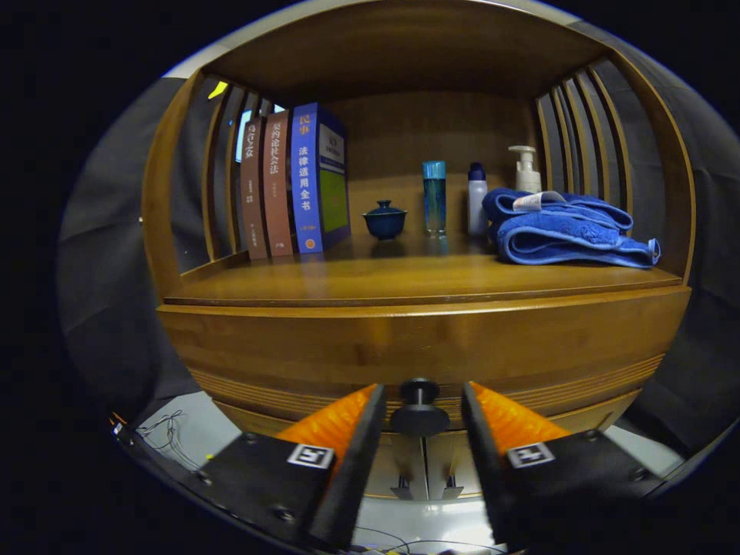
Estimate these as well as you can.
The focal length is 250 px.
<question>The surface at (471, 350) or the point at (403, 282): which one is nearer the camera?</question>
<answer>The surface at (471, 350).</answer>
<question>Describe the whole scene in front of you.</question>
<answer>A wooden cabinet with an open shelf holds several thick books, a small lidded cup, a few bottles and a folded blue cloth. Below the shelf is a drawer with a dark round knob, and your two gripper fingers with orange pads point toward it. The fisheye view shows dark fabric hanging around the cabinet.</answer>
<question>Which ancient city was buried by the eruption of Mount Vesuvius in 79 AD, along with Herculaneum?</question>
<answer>Pompeii</answer>
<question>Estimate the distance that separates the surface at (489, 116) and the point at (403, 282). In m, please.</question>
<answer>0.479 meters.</answer>
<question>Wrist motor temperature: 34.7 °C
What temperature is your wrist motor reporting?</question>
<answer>Your wrist motor is reporting 34.7 °C.</answer>
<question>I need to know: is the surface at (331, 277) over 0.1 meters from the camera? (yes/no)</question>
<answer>Yes.</answer>
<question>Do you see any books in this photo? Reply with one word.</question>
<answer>Yes</answer>
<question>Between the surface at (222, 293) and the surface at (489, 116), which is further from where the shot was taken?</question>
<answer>The surface at (489, 116).</answer>
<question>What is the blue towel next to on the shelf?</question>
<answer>The blue towel is next to a white pump bottle and a slim bottle with a dark cap.</answer>
